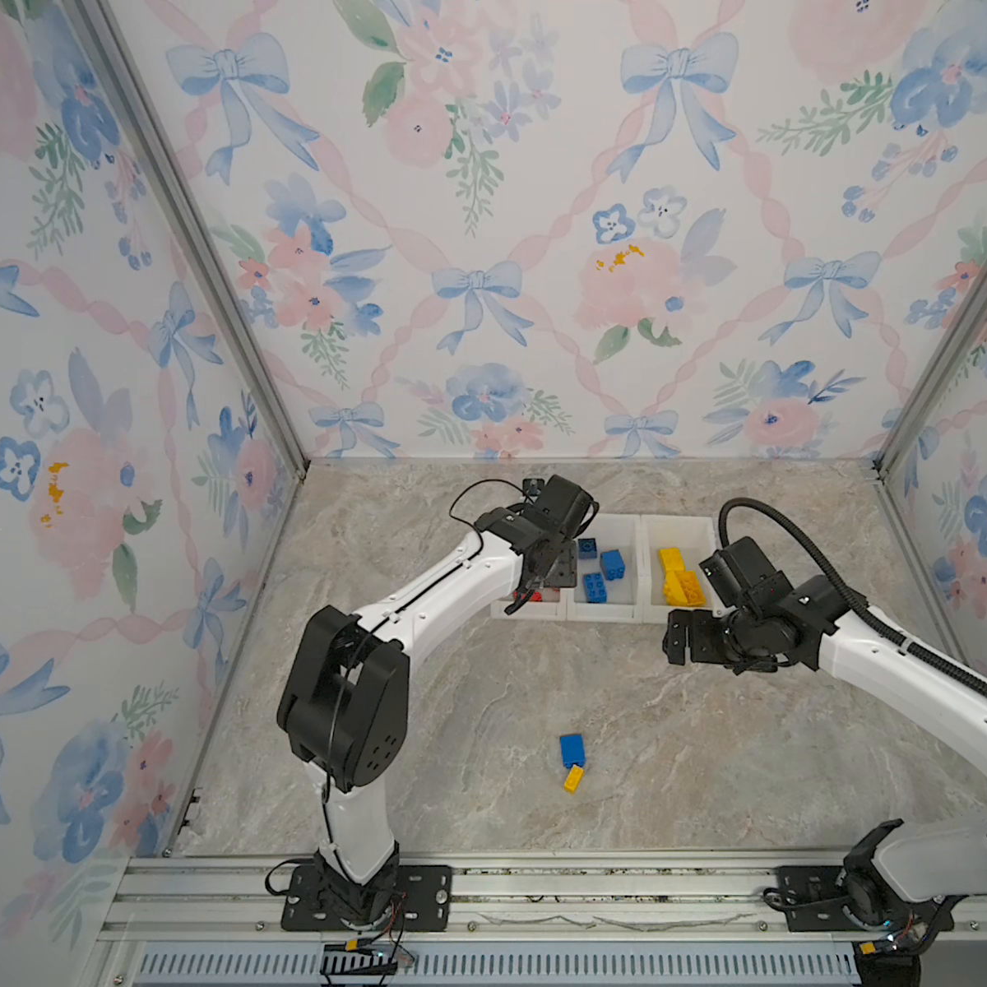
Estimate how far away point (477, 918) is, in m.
0.74
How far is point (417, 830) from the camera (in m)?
0.81
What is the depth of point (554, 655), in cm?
96.8
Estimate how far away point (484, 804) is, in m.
0.83
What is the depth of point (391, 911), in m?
0.74
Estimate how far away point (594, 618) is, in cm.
99.4
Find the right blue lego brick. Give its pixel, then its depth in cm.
(613, 561), 105.2 cm
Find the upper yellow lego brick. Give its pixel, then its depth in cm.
(674, 561), 106.0 cm
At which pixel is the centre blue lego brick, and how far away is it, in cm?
(574, 750), 87.0 cm
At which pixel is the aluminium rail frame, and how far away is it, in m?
(539, 923), 0.744 m
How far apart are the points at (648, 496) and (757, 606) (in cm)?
56.9
